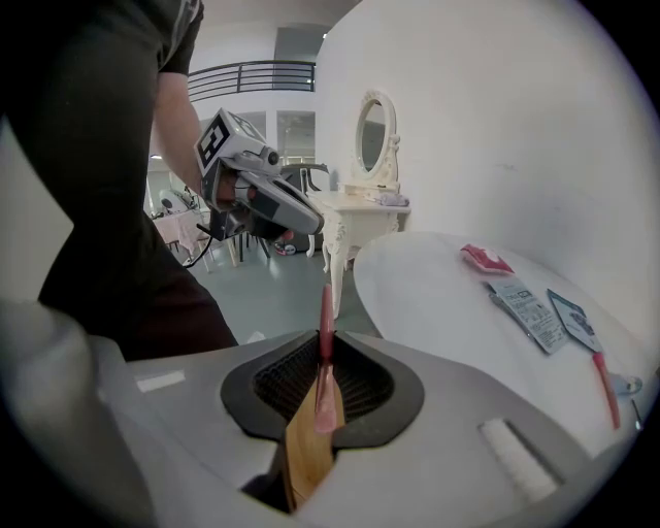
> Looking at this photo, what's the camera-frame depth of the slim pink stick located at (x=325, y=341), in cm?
10.7 cm.
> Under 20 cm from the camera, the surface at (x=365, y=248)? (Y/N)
N.
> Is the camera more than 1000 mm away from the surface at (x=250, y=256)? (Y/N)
Y.
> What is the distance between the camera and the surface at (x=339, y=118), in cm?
146.2 cm.
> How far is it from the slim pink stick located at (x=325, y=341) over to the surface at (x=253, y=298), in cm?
137.6 cm.
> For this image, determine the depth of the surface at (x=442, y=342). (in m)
0.121 m.
